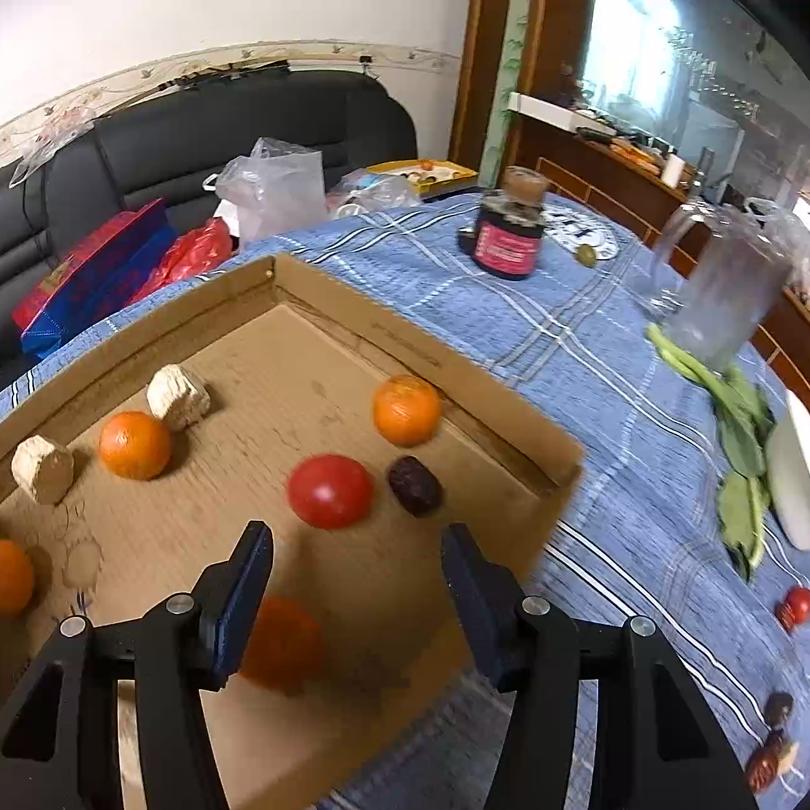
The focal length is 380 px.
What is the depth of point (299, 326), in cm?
22.3
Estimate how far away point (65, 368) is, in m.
0.15
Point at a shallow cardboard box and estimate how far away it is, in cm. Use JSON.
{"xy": [423, 356], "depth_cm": 17.5}
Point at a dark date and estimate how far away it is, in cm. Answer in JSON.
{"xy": [414, 485], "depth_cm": 15.1}
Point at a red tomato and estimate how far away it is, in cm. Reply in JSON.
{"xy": [329, 491], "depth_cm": 13.7}
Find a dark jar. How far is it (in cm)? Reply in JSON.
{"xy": [507, 234], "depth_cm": 24.5}
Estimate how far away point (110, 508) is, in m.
0.15
